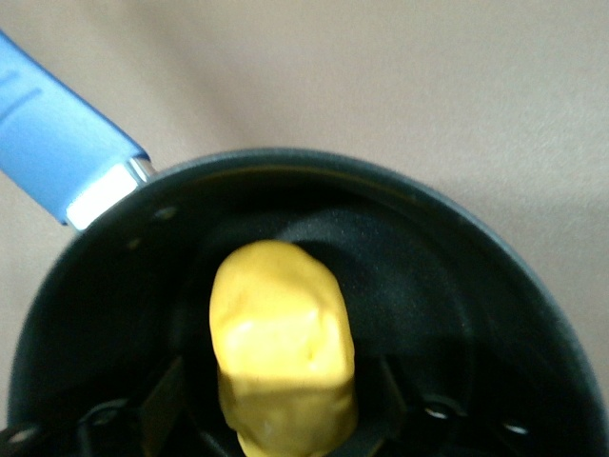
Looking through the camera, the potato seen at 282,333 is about 13.1 centimetres away.
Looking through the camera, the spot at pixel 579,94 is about 15.7 centimetres away.
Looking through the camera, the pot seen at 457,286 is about 15.9 centimetres away.
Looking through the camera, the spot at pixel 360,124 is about 17.3 centimetres away.
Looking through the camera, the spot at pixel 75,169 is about 11.0 centimetres away.
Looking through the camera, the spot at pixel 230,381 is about 13.3 centimetres away.
